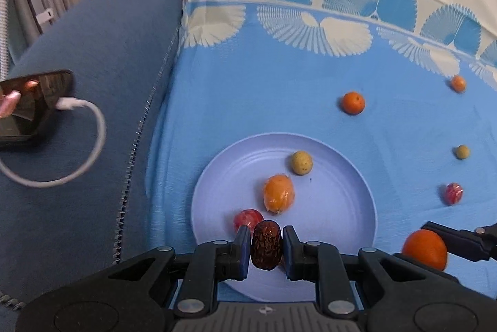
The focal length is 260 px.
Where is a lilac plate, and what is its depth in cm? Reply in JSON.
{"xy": [333, 209], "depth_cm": 29.4}
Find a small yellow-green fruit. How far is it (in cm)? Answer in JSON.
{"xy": [301, 162], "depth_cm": 30.3}
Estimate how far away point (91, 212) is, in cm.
17.3
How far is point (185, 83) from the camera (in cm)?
38.1
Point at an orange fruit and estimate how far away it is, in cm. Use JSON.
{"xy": [425, 246], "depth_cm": 14.3}
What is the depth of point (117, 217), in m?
0.212
